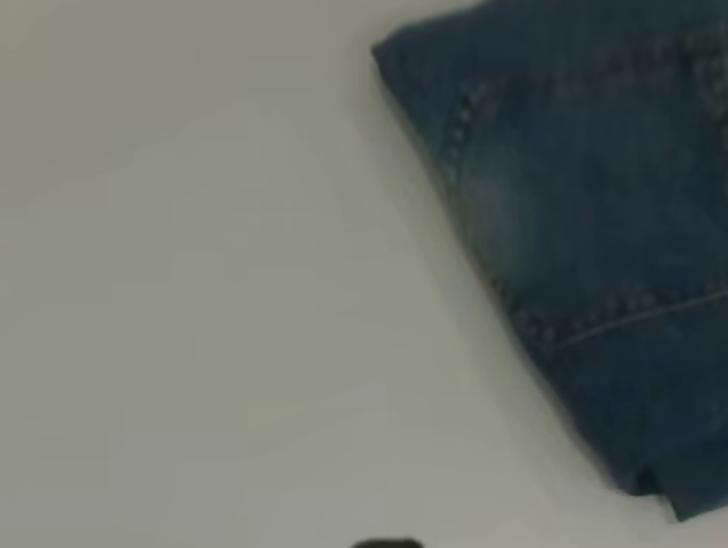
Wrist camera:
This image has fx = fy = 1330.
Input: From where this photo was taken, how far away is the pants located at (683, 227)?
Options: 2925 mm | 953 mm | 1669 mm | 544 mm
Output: 544 mm
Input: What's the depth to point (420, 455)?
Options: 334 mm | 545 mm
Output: 545 mm
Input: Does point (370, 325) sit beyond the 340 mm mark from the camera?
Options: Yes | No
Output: Yes
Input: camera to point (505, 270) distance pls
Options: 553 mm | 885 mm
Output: 553 mm
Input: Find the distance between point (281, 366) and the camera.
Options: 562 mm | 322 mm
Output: 562 mm
